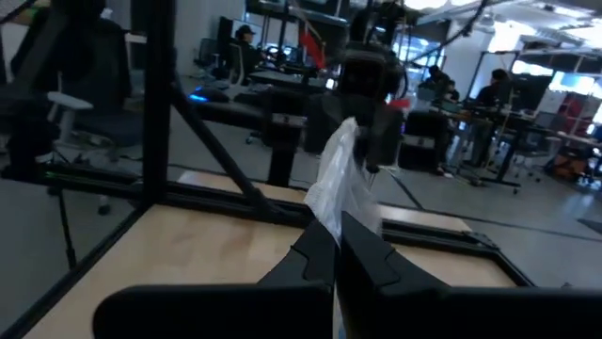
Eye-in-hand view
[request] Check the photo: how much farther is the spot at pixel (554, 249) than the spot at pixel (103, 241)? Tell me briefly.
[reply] Looks like 2.31 meters.
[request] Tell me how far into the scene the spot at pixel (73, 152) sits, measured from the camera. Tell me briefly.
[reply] Around 2.03 meters.
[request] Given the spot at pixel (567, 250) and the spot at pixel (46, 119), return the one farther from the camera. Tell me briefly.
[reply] That's the spot at pixel (567, 250).
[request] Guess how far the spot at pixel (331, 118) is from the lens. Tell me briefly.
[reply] Close to 0.29 meters.
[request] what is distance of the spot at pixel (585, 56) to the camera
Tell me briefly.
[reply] Around 4.67 meters.
